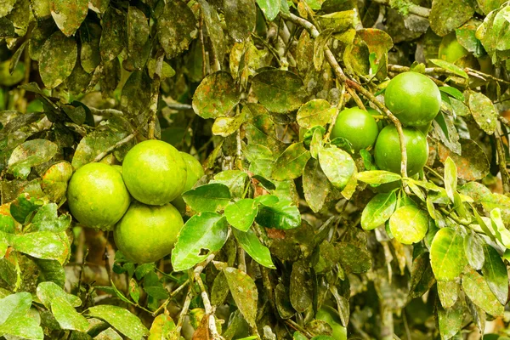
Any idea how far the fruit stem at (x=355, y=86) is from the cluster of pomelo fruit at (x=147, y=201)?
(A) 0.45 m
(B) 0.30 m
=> (B) 0.30 m
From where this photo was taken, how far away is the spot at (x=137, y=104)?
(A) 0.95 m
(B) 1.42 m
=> (B) 1.42 m
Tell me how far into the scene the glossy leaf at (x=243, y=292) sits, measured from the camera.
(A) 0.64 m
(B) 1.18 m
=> (B) 1.18 m
